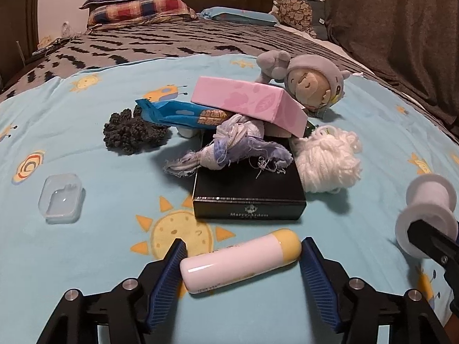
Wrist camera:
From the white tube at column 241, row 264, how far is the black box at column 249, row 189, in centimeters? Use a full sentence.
The Euclidean distance from the white tube at column 241, row 264 to the black box at column 249, row 189 measures 5 cm.

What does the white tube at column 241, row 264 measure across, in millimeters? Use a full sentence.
The white tube at column 241, row 264 is approximately 19 mm in width.

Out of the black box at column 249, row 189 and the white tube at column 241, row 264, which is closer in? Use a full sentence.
From the camera's viewpoint, the closer of the black box at column 249, row 189 and the white tube at column 241, row 264 is the white tube.

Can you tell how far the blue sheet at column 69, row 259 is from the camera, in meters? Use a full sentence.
Looking through the camera, the blue sheet at column 69, row 259 is about 0.10 m away.

